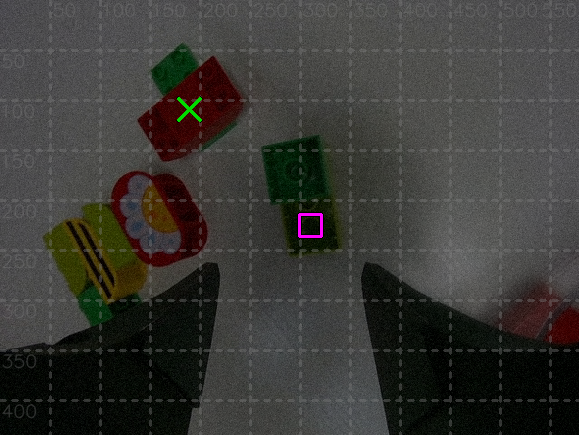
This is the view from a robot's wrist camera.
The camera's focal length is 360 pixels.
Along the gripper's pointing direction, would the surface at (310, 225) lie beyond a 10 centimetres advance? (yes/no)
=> No
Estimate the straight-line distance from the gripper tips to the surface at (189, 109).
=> 12.5 centimetres
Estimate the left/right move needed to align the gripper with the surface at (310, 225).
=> Right: 1.2 centimetres
